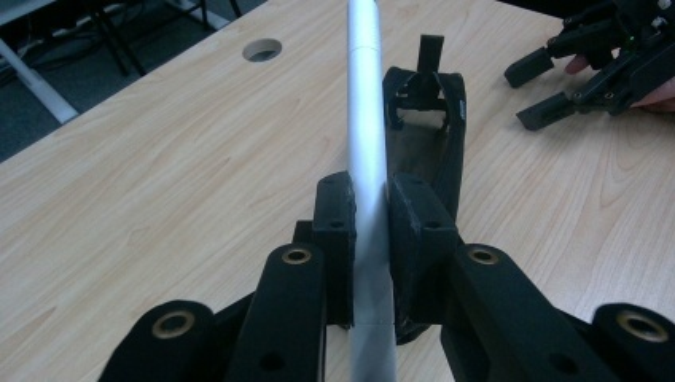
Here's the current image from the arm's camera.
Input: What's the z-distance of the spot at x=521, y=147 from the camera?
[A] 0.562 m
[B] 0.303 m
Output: B
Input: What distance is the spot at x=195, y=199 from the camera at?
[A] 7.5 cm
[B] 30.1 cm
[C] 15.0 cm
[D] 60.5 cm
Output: B
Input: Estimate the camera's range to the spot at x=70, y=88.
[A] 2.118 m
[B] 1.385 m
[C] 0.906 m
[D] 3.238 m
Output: B
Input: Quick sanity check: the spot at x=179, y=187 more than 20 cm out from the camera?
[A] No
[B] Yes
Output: B
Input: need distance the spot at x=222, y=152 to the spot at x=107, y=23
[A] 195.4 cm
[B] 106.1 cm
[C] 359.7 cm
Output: B
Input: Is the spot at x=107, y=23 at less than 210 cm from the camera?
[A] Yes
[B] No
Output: A
